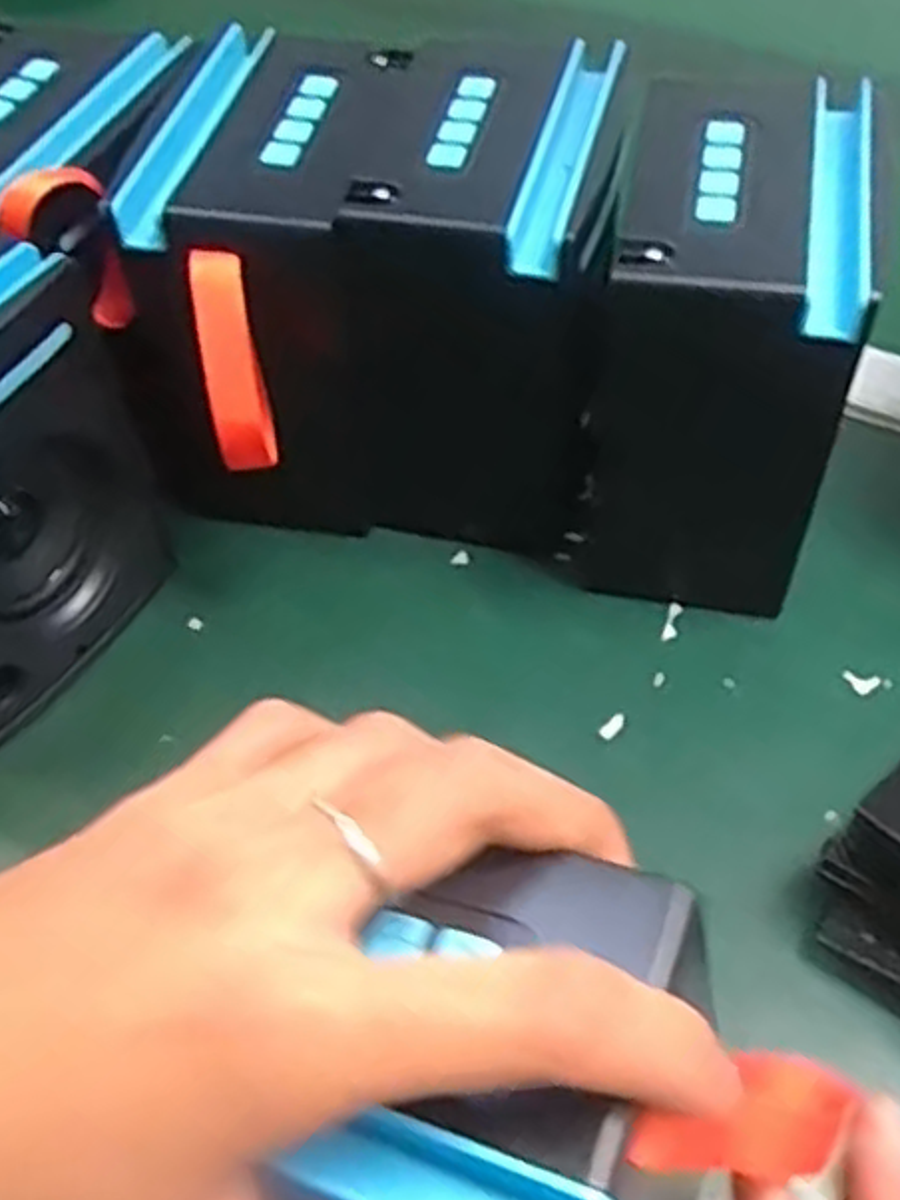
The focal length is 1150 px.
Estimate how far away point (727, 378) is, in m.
0.372
